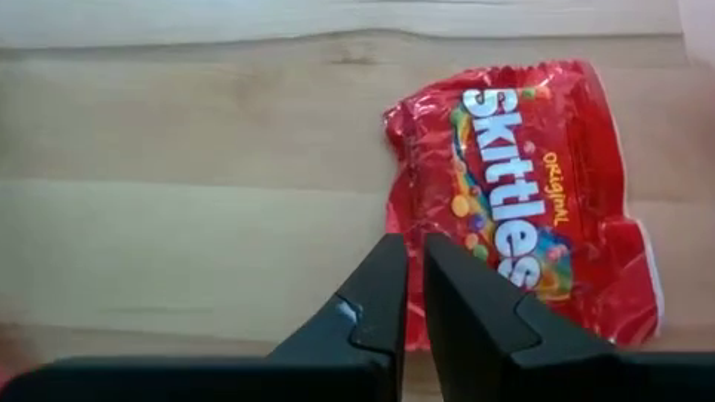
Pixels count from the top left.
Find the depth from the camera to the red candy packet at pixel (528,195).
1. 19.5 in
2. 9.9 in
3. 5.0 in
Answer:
3
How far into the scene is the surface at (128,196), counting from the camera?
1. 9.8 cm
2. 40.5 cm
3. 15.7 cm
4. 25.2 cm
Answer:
3
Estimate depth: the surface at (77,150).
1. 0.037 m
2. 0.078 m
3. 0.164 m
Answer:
3
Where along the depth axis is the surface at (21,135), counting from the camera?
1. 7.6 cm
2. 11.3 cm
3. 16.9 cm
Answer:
3
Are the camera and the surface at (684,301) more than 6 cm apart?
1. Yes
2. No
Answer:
1
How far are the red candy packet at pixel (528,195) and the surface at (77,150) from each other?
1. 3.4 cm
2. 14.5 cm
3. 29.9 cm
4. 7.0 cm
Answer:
2
